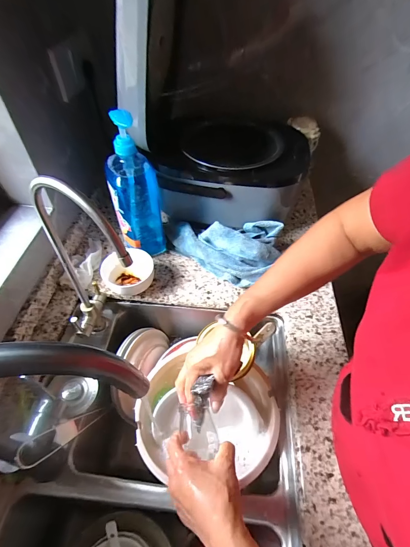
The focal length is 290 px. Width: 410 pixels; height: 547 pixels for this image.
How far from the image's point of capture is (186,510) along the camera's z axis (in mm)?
324

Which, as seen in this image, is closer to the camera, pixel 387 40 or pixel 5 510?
pixel 5 510

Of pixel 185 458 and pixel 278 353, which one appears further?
pixel 278 353

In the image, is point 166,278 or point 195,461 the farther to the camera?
point 166,278

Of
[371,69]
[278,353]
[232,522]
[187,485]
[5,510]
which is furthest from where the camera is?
[371,69]

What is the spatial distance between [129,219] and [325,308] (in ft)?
1.41

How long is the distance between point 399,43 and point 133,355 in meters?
0.90

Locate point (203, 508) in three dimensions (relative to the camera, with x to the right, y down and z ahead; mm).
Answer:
(-1, 257, 304)

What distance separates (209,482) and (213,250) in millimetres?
392

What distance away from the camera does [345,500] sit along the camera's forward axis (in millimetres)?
381

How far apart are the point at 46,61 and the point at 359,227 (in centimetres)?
58.4

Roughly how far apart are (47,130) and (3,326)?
0.37 meters

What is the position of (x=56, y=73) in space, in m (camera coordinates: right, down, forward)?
(-0.282, -0.379, 0.551)

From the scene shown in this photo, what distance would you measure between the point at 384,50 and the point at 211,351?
0.79 meters

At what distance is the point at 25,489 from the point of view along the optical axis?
0.41 metres

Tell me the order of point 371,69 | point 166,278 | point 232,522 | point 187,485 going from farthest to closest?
1. point 371,69
2. point 166,278
3. point 187,485
4. point 232,522

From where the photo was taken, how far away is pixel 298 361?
506mm

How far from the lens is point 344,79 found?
72.3cm

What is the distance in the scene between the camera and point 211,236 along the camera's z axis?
60.0 centimetres

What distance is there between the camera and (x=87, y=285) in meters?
0.60

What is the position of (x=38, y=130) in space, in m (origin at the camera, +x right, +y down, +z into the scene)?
(-0.305, -0.261, 0.529)

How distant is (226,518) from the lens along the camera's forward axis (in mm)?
290

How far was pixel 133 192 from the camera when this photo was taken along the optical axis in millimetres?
526
